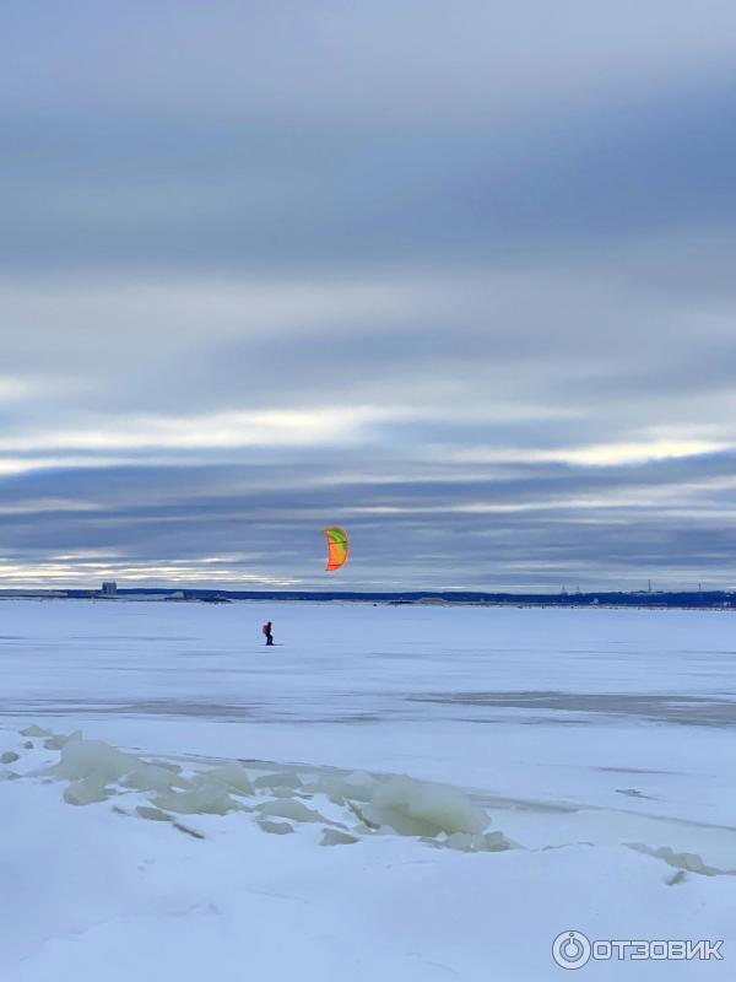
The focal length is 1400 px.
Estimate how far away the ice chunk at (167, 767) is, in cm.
1476.6
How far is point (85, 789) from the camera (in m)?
12.180
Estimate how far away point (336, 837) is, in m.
10.961
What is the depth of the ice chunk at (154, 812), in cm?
1149.2
